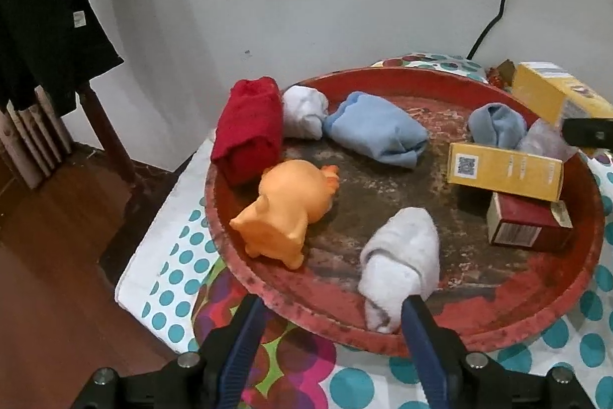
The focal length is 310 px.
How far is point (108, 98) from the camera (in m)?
1.00
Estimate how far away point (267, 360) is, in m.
0.16
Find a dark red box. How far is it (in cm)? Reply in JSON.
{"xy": [517, 221], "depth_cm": 17.9}
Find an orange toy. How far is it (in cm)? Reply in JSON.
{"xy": [296, 192], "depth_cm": 19.8}
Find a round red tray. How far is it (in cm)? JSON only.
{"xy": [495, 295], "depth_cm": 17.5}
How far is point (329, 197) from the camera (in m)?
0.21
